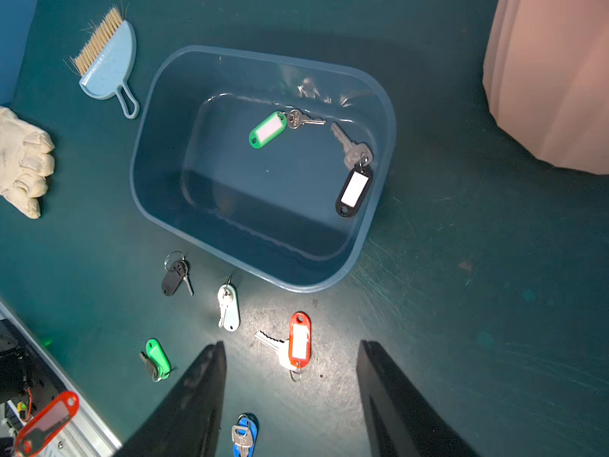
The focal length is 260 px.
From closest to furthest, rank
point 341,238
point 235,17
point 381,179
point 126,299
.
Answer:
point 381,179 < point 341,238 < point 235,17 < point 126,299

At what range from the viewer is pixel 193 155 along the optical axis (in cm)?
30.9

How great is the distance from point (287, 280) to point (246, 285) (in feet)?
0.33

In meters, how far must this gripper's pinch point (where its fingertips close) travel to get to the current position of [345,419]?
0.20

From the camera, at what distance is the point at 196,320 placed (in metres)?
0.30

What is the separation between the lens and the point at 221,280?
0.963 ft

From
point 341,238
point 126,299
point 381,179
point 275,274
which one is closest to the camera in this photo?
point 381,179

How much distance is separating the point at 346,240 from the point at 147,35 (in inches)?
15.16

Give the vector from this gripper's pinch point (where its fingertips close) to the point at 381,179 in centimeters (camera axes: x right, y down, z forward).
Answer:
(5.7, -8.1, 9.0)

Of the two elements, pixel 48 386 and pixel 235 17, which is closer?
pixel 235 17

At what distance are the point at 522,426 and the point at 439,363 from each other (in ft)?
0.21

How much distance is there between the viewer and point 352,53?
0.26 meters

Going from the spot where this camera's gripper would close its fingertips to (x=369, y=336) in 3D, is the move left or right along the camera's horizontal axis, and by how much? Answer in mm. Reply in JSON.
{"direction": "right", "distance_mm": 62}

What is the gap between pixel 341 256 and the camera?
24.3 cm

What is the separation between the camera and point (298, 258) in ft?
0.85

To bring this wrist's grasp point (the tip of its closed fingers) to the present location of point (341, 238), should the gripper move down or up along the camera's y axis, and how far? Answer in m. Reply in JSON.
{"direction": "up", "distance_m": 0.040}

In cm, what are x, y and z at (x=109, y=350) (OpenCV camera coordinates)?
(-27.4, 16.0, 34.2)

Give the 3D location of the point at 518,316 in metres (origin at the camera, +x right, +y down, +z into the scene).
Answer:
(0.166, 0.063, 0.216)

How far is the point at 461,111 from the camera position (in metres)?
0.23

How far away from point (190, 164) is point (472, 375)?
34.7 centimetres

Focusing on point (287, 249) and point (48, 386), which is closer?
point (287, 249)

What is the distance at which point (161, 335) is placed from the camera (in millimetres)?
317

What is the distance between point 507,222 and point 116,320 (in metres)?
0.46

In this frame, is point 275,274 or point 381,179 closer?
point 381,179

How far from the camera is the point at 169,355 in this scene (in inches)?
12.27

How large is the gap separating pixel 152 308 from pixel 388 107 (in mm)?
342

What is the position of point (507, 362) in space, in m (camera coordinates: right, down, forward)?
(0.158, 0.098, 0.218)
